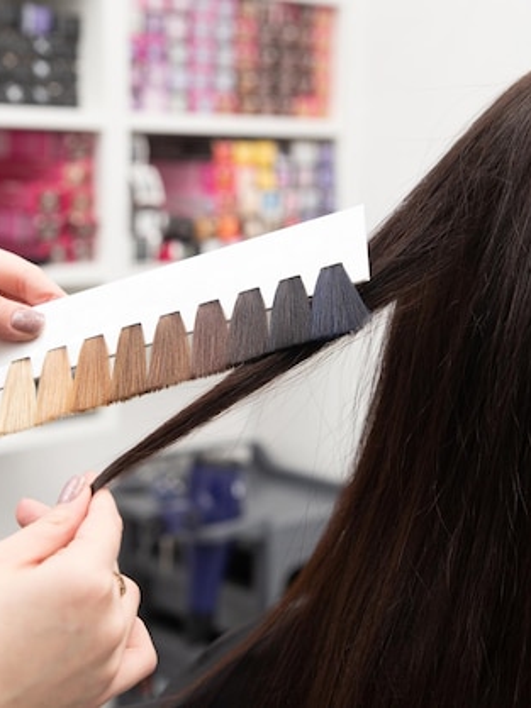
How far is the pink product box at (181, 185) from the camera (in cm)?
249.0
